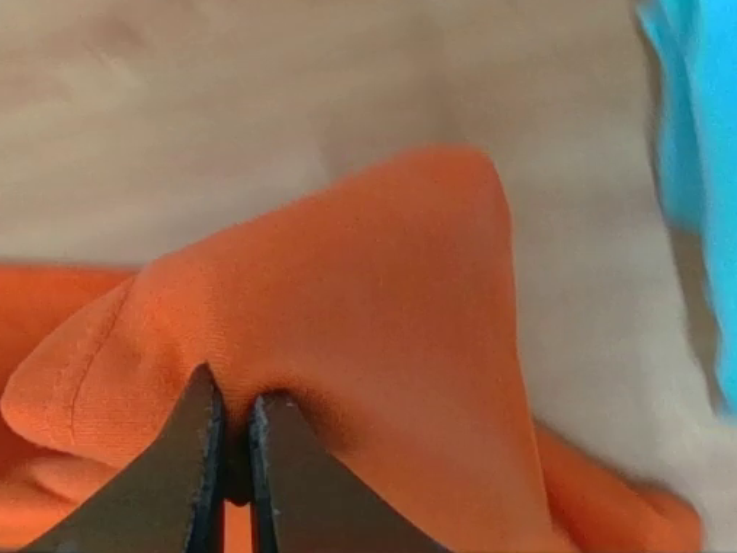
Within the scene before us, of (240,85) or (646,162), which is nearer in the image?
(646,162)

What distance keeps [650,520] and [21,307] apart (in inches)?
9.58

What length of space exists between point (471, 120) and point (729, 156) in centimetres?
9.1

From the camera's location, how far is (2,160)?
36.5 centimetres

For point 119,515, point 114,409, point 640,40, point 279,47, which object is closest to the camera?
point 119,515

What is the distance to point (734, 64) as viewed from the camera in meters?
0.262

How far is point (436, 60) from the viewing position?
1.084 ft

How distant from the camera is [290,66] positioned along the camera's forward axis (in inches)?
13.39

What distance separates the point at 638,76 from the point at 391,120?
0.082 m

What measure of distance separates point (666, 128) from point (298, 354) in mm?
203

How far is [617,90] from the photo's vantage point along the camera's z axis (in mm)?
320

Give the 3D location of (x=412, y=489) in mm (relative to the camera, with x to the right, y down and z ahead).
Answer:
(7, 36, 159)

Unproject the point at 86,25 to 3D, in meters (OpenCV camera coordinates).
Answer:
(-0.110, -0.098, 0.354)

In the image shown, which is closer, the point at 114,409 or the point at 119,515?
the point at 119,515

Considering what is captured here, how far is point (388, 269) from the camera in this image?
159 millimetres

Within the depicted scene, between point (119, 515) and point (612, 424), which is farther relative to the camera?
point (612, 424)

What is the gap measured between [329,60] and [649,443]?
171 mm

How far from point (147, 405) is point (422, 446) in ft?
0.155

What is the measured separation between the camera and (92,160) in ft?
1.171

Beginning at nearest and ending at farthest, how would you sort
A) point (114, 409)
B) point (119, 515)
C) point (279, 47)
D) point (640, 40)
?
1. point (119, 515)
2. point (114, 409)
3. point (640, 40)
4. point (279, 47)

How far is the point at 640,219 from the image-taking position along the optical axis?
1.055 feet

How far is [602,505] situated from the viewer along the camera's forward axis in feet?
1.038

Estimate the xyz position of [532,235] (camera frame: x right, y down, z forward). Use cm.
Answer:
(5.5, -1.4, 32.9)
